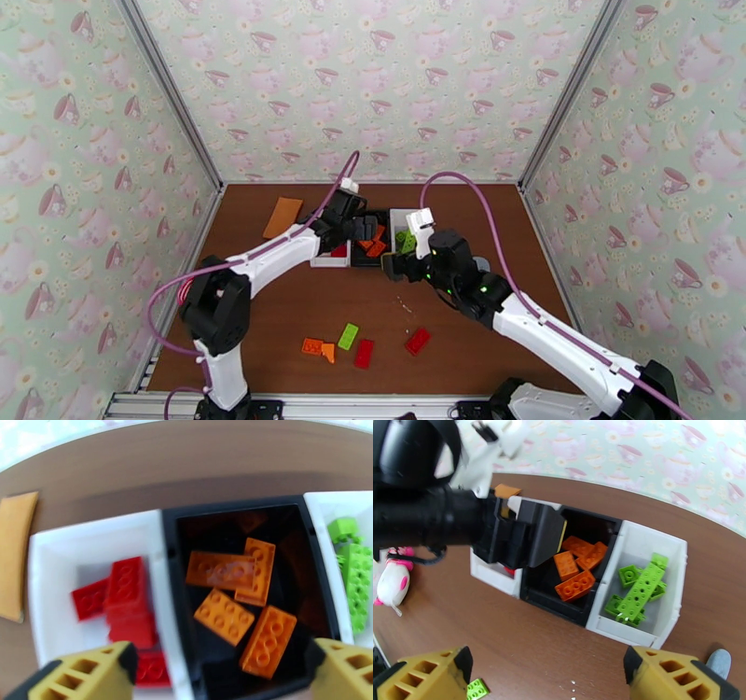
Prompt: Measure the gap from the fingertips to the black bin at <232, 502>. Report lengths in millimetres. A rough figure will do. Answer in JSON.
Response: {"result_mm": 114}

